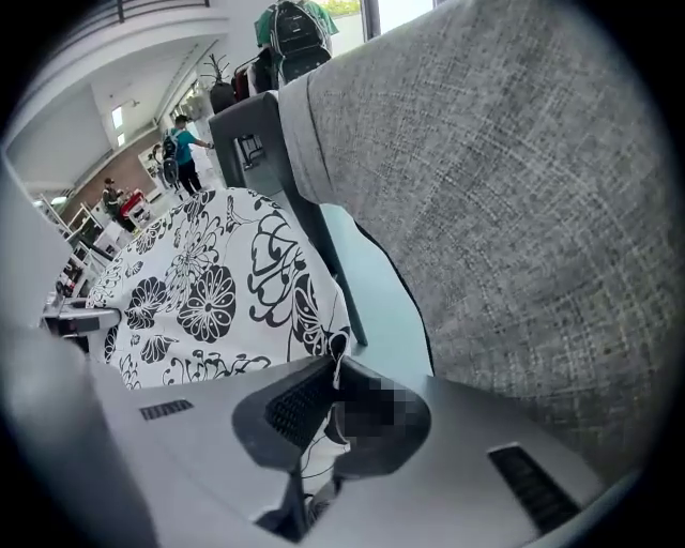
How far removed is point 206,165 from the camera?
3.042 metres

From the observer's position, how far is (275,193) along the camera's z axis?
129.4cm
